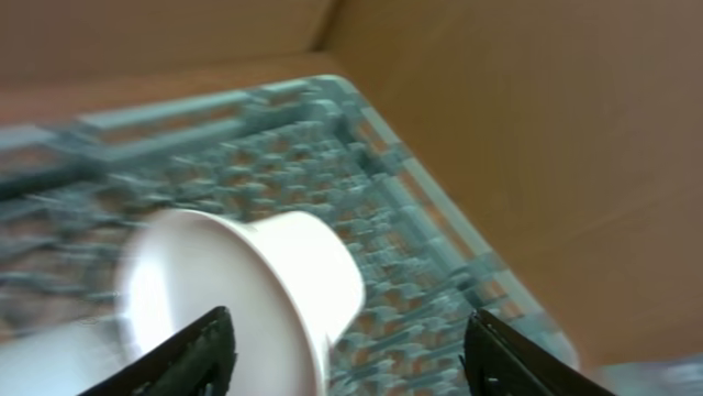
> The point at (269, 193) is how far from the camera? [inches] Digits only.
17.8
> How far back from the lens is the point at (353, 276)? [inches] Digits only.
10.5
> depth of the point at (301, 50) relative to the point at (609, 114), how much more
[inches] Digits only.
8.9
> Estimate the distance from the camera to the point at (516, 373). [inches] Digits only.
2.6
